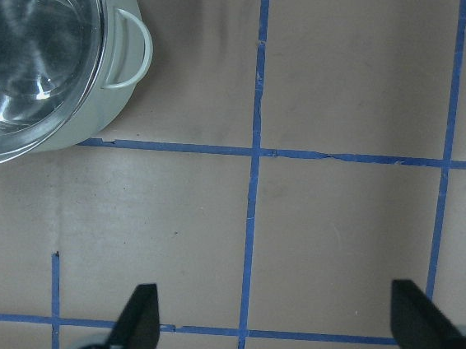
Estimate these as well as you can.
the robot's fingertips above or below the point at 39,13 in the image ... below
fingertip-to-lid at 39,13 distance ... 38.3 cm
